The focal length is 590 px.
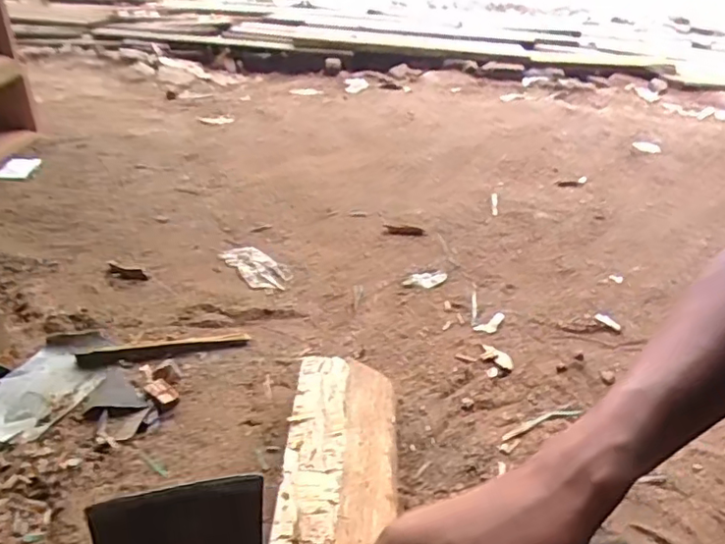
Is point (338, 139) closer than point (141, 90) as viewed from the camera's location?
Yes

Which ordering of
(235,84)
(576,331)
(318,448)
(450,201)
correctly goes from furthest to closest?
(235,84) > (450,201) > (576,331) > (318,448)

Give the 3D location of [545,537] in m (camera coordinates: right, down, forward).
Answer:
(0.076, 0.110, 0.246)

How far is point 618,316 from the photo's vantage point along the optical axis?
2.561ft

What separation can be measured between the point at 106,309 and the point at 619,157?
1055 millimetres

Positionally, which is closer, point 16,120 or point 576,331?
point 576,331

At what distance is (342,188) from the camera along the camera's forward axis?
3.443ft

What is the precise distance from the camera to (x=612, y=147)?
130.9 cm

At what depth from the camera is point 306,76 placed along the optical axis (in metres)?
1.677

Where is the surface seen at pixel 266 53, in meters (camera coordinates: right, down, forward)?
(-0.284, -0.648, 1.764)

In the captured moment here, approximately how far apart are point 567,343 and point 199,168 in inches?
28.62

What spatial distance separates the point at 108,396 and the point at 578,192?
87.9 cm

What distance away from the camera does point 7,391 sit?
2.028ft

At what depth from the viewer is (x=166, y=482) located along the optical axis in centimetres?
53.5

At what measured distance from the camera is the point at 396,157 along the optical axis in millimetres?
1190

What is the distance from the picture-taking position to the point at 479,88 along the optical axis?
1.685 meters

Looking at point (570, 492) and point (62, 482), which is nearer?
point (570, 492)

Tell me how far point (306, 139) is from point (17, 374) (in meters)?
0.746

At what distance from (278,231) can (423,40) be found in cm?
111.7

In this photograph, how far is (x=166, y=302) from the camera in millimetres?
767

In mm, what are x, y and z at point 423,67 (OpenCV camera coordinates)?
(178, -593, 1721)

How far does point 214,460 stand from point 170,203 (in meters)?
0.539

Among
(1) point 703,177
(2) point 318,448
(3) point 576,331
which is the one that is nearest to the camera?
(2) point 318,448
